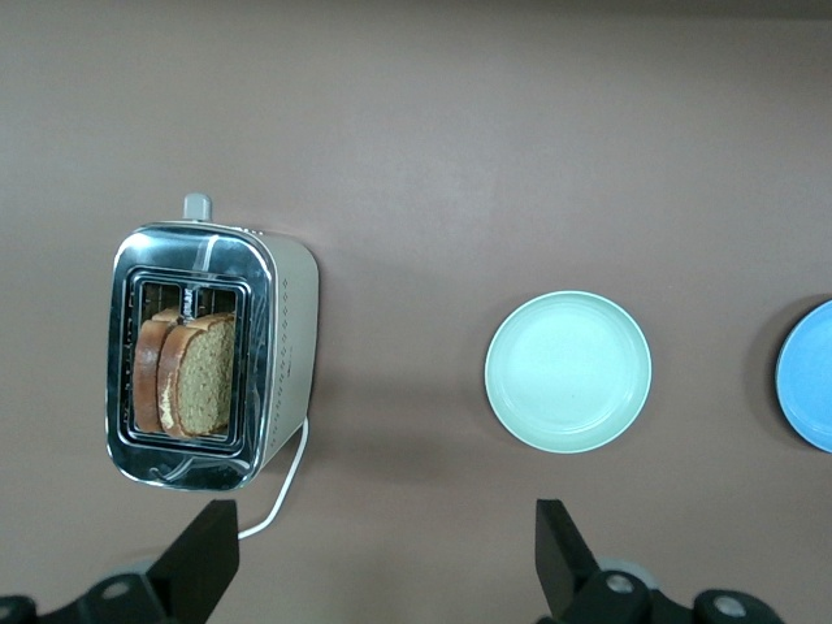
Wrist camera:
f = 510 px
Operator: How should I move, left or right, to get my gripper in line with the brown bread slice near x=198, y=351?
Robot: left
Operator: find the forward offset of the brown bread slice near x=198, y=351 from the fingertips along the gripper's pointing direction
In cm, please.
Robot: 27.0 cm
Operator: How far do I shift left or right to line up with the toaster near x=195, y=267 (cm)?
Robot: left: 19.0 cm
Operator: Teleop check: in the wrist view, should I jog up or down to line up with the brown bread slice near x=198, y=351, and how far (cm)?
Robot: up: 0.9 cm
Operator: If the gripper moves 20 cm in the direction it points, is it still short of the toaster, or not?
Robot: yes
